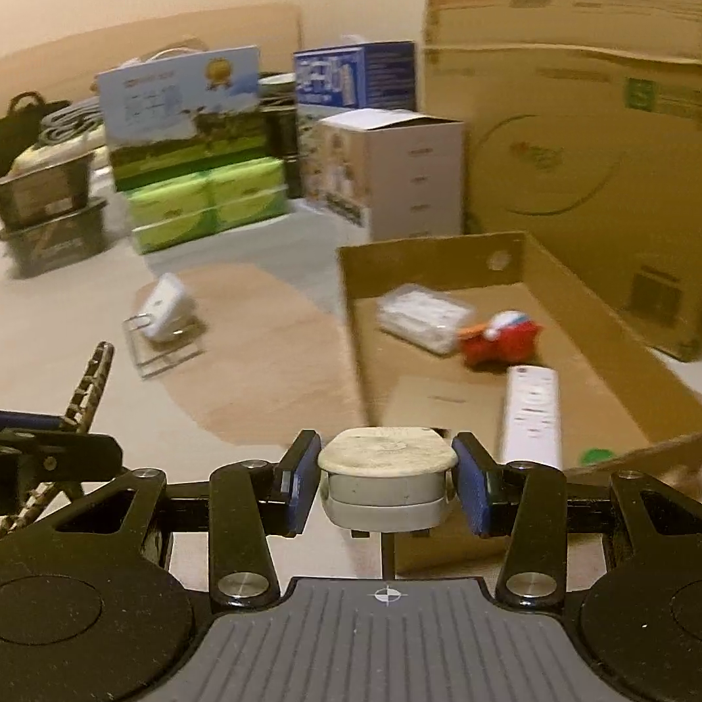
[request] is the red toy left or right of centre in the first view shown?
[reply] Right
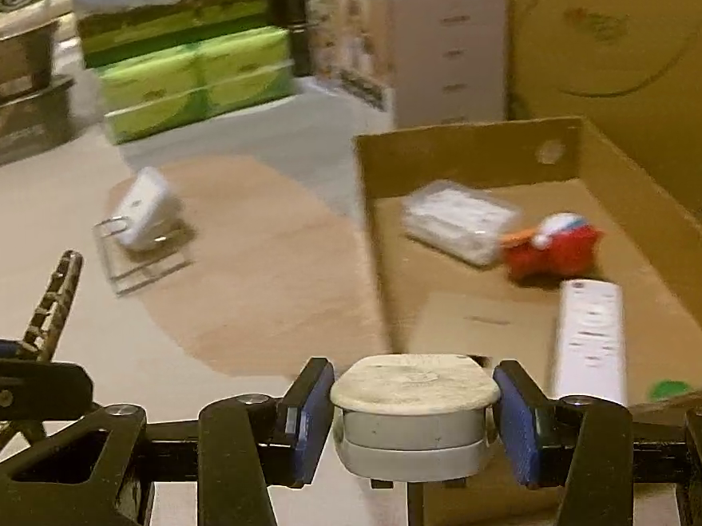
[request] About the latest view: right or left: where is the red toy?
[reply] Right
